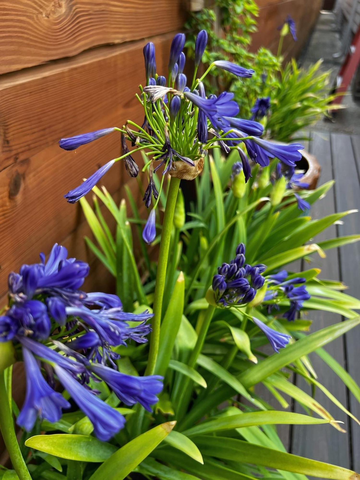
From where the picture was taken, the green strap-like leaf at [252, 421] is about 47.3cm away.
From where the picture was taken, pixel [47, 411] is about 28.0cm away.
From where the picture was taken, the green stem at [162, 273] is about 40.9cm away.
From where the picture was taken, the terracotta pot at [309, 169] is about 99.0cm away.
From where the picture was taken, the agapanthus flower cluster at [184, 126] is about 37.4cm away.
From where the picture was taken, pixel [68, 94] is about 56.5cm away.
